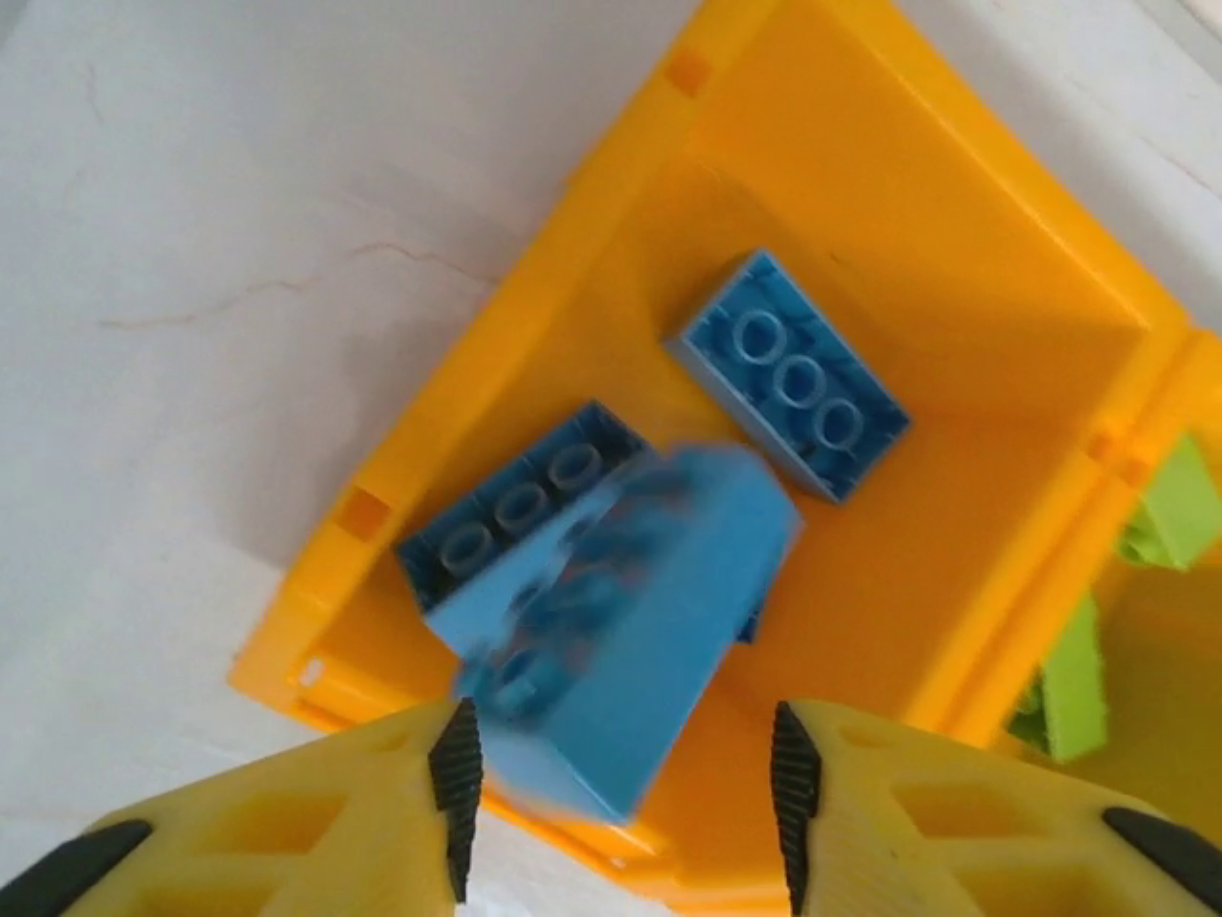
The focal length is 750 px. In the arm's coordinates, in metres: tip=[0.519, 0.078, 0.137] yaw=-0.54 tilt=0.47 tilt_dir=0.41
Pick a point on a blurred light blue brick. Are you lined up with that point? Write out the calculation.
Blurred light blue brick: at (611, 631)
Where the gripper would land: (590, 686)
Offset right in the image ≈ 0.005 m
Offset up in the image ≈ 0.005 m
Image right, in the arm's axes = (cos(yaw), sin(yaw)) = (cos(-0.54), sin(-0.54)) = (0.858, -0.514)
Image up, in the arm's axes = (-sin(yaw), cos(yaw)) = (0.514, 0.858)
Move = offset right · image right + offset up · image up = 0.005 · (0.858, -0.514) + 0.005 · (0.514, 0.858) = (0.007, 0.002) m
Target = tip + move = (0.519, 0.078) + (0.007, 0.002) = (0.526, 0.080) m
Distance to move = √(0.007² + 0.002²) = 0.007 m
Lined up (within 0.02 m)? 0.007 < 0.02, so yes
